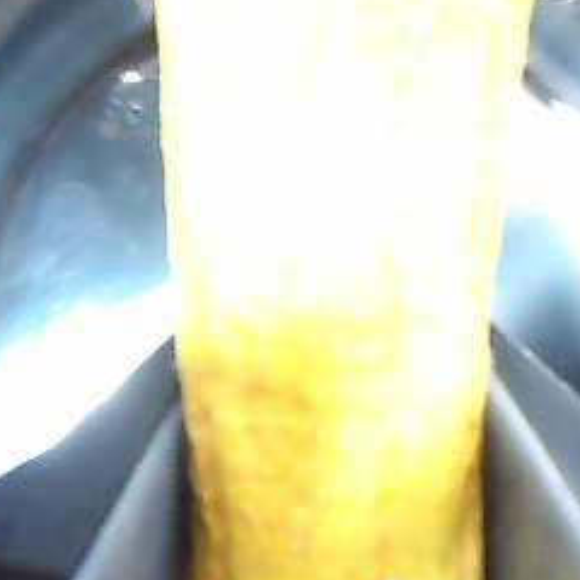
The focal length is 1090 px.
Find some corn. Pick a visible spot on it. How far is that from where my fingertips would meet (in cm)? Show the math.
Where the fingertips would meet: at (335, 347), depth ≈ 13.4 cm
Corn: at (341, 167), depth ≈ 8.7 cm
Ahead = object depth − fingertip depth = 8.7 − 13.4 = -4.7 cm
Right of the fingertips ≈ 0.1 cm
Down from the fingertips ≈ -2.3 cm
Total distance = √(ahead² + right² + down²) = √((-4.7)² + 0.1² + (-2.3)²) = 5.2 cm
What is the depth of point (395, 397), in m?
0.092
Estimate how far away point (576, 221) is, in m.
0.229
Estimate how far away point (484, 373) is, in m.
0.100
